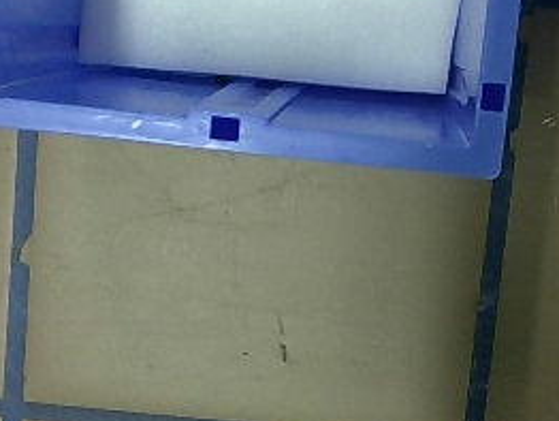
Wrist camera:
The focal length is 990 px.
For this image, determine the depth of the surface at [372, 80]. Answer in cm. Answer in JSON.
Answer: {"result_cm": 45.8}
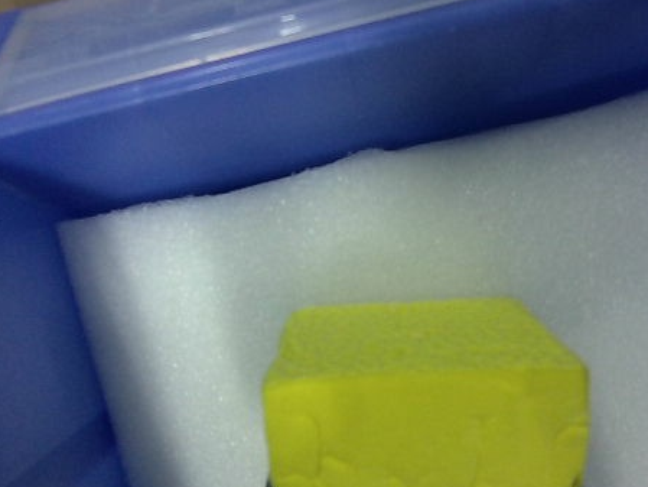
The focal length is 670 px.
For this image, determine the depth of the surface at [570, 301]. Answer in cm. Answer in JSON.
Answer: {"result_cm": 17.7}
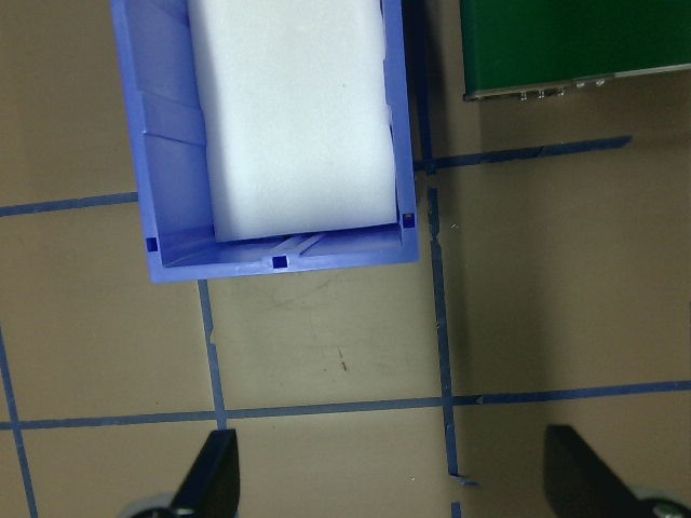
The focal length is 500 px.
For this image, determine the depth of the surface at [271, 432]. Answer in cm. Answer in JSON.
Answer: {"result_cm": 53.8}
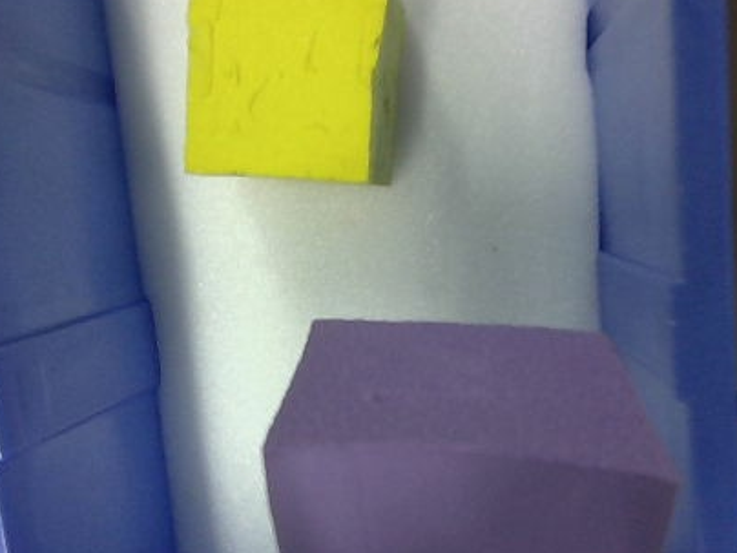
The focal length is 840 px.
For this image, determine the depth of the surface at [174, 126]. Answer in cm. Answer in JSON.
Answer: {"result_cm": 35.0}
